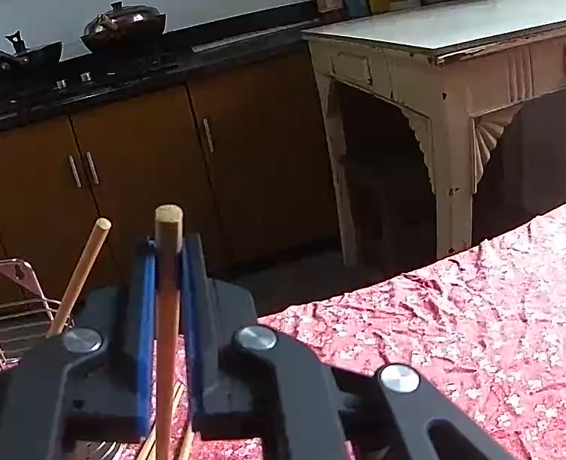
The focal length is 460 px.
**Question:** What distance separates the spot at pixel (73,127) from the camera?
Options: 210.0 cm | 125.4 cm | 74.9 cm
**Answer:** 125.4 cm

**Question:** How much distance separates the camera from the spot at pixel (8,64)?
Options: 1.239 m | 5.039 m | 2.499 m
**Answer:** 1.239 m

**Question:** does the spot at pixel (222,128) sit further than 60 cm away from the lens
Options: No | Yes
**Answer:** Yes

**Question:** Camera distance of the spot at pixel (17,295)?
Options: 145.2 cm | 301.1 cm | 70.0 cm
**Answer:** 145.2 cm

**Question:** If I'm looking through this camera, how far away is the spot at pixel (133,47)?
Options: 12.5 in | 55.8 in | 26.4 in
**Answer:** 55.8 in

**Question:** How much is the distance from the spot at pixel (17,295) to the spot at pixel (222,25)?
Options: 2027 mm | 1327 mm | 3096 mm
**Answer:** 1327 mm

